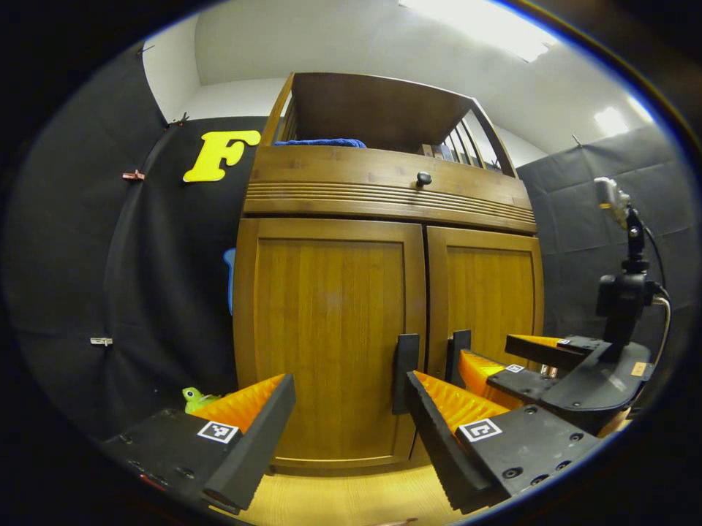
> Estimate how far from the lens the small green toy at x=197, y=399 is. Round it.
33 centimeters
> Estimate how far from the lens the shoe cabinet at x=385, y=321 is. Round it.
32 centimeters
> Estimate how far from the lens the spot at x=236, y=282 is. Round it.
29 centimeters
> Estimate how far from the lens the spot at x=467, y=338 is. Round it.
30 centimeters
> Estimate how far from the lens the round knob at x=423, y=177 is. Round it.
35 centimeters
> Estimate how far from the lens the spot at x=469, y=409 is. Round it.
8 centimeters
